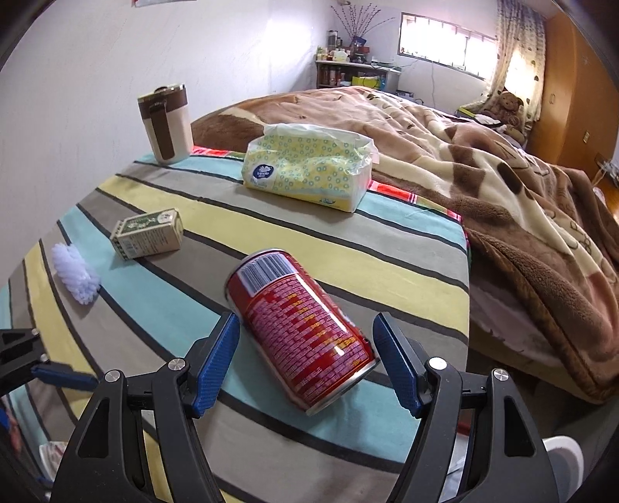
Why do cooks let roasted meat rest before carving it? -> Resting lets the juices settle in the meat so that less of them runs out when it is cut.
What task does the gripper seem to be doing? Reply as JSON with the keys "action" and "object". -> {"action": "grasp", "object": "red can"}
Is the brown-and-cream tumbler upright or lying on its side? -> Standing upright
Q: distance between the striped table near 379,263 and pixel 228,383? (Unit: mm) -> 146
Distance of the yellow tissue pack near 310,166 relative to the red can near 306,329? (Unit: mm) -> 177
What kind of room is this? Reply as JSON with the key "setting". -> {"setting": "bedroom"}
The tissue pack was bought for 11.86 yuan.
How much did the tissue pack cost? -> The tissue pack cost 11.86 yuan.
